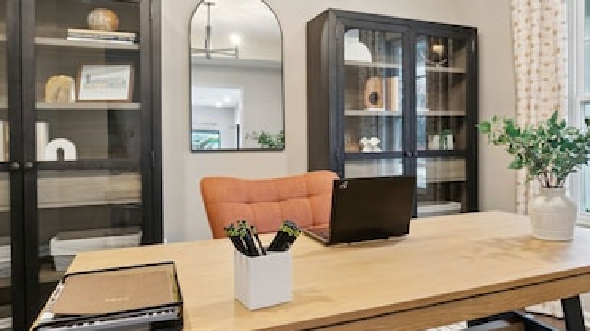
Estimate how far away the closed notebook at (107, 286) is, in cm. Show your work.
Opposite edges: (48, 306), (180, 290)
Physical size ≈ 28.5 cm
Size in pixels = √((180 − 48)² + (306 − 290)²) = 133 px
Focal length ≈ 450 px
Depth = focal length × physical size / size in pixels = 450 × 28.5 / 133 = 96.4 cm
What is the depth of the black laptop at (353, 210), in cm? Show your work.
Opposite edges: (304, 232), (410, 224)
Physical size ≈ 35.5 cm
Size in pixels = √((410 − 304)² + (232 − 224)²) = 106 px
Depth = focal length × physical size / size in pixels = 450 × 35.5 / 106 = 150.7 cm
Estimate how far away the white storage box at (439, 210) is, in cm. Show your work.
Opposite edges: (416, 210), (462, 205)
Physical size ≈ 34.5 cm
Size in pixels = √((462 − 416)² + (210 − 205)²) = 46 px
Depth = focal length × physical size / size in pixels = 450 × 34.5 / 46 = 337.5 cm
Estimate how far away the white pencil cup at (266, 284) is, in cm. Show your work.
Opposite edges: (233, 281), (292, 281)
Physical size ≈ 12.9 cm
Size in pixels = 292 − 233 = 59 px
Depth = focal length × physical size / size in pixels = 450 × 12.9 / 59 = 98.4 cm
